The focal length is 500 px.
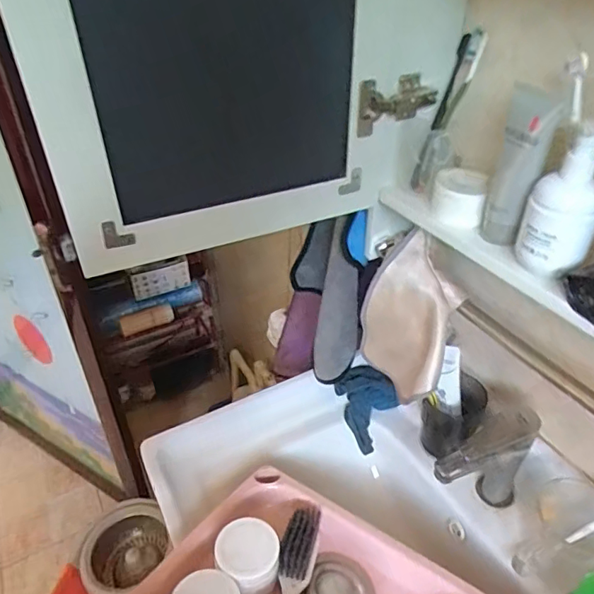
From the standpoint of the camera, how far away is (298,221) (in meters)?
0.591

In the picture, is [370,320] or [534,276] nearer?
[534,276]

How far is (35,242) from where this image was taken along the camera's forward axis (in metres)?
0.973

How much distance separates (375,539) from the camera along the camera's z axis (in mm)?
597

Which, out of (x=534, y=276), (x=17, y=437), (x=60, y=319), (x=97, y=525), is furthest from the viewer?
(x=17, y=437)

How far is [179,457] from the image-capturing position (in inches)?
28.88

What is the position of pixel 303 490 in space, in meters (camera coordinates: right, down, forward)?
(0.009, 0.250, 0.650)

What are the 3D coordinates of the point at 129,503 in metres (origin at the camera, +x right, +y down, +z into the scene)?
(-0.444, 0.545, 1.329)

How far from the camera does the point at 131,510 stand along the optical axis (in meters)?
1.310

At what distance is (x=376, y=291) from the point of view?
64.5cm

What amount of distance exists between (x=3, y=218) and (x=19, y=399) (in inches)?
34.08

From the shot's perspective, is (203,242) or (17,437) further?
(17,437)

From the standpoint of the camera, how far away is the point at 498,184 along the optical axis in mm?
499

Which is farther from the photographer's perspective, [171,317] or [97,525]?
[171,317]

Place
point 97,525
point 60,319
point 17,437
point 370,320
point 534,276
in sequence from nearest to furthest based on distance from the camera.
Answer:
point 534,276, point 370,320, point 60,319, point 97,525, point 17,437

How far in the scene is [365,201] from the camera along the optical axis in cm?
62.8

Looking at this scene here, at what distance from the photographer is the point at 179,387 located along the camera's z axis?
2021 millimetres

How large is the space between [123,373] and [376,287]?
152.7 centimetres

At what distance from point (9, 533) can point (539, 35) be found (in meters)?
1.796

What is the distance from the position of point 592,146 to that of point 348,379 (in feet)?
1.666

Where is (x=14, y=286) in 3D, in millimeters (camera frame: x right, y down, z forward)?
(-651, -25, 1158)

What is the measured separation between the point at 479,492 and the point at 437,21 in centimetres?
58.7

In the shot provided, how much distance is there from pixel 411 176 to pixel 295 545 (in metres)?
0.449
